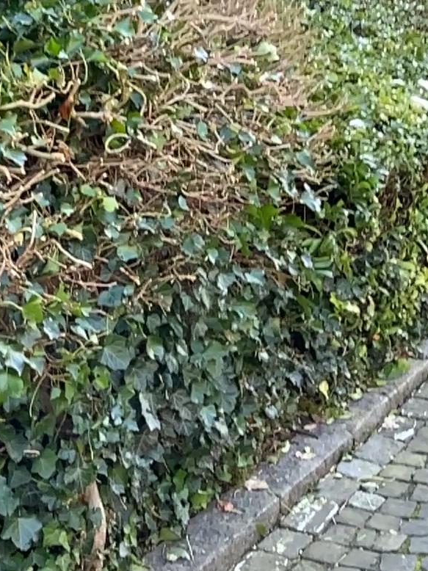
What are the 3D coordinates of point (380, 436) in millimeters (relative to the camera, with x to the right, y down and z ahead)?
(550, 499, 3997)

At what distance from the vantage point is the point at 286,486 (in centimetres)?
364

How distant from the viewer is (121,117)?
3.03 meters

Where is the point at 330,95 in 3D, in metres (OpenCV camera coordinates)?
(0.44, -0.71, 4.35)

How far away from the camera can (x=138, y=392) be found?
3093 mm

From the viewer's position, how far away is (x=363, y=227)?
4.37 metres

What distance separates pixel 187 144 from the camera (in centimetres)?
320

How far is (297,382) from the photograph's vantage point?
3907 mm

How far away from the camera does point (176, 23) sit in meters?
3.42

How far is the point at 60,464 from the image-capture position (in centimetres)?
283

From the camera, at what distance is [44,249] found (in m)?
2.69
